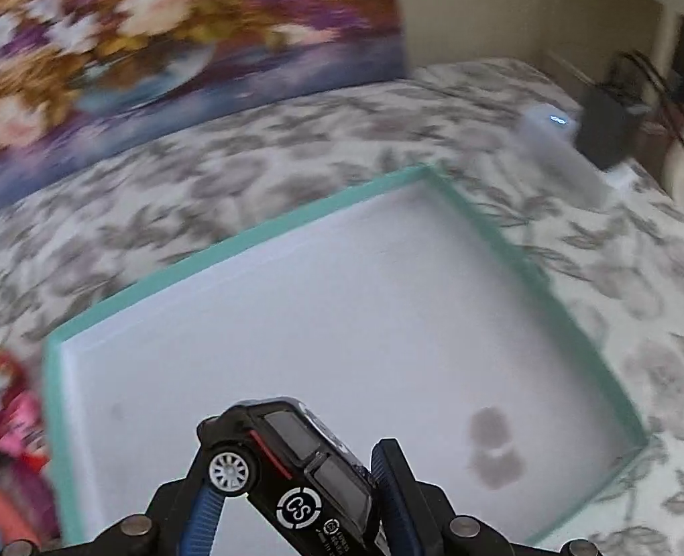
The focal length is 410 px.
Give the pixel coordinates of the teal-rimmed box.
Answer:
(543,276)

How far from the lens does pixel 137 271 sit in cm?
29.4

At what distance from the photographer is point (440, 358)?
0.752ft

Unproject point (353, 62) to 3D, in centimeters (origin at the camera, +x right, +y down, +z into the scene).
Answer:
(1.9, -24.1, 41.6)

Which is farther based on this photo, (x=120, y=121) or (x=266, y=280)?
(x=120, y=121)

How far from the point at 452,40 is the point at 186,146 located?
0.372 m

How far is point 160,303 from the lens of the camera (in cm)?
26.1

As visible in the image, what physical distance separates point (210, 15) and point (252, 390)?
0.367 meters

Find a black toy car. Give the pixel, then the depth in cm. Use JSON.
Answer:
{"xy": [308, 491], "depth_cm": 8.8}

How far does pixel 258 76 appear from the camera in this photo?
1.327 feet

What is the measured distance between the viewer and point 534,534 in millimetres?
165

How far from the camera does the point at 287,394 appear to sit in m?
0.223

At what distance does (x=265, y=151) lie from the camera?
1.209 feet

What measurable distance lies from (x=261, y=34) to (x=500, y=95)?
10.44 inches

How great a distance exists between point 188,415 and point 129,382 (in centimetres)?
5.2

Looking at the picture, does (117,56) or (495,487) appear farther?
(117,56)

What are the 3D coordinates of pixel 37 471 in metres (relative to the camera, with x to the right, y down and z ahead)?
(-0.189, 0.116, 0.184)

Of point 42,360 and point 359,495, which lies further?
point 42,360

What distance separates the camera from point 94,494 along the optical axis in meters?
0.187
